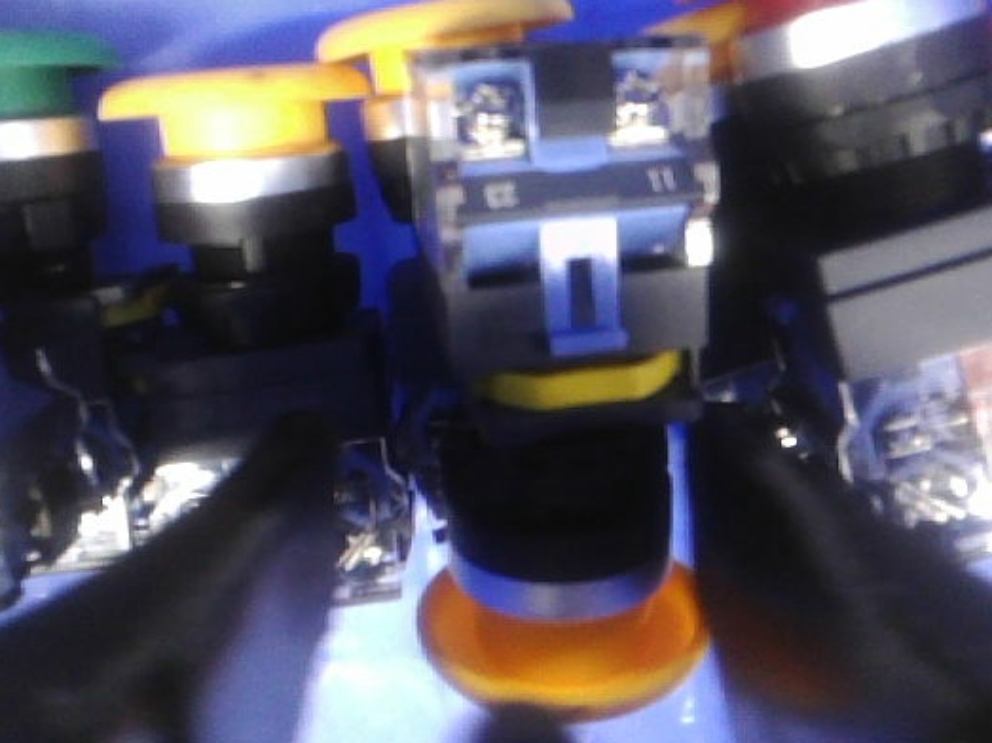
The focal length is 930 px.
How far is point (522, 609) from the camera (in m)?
0.109
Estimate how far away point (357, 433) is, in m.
0.134
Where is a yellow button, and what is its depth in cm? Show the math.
Pixel: (490, 14)
Opposite edges: (357, 60), (570, 7)
Apparent size = √((570 − 357)² + (60 − 7)²) = 219 px
Physical size ≈ 3.1 cm
Depth = focal length × physical size ÷ apparent size = 930 × 3.1 ÷ 219 = 13.2 cm
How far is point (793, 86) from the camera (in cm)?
10.8
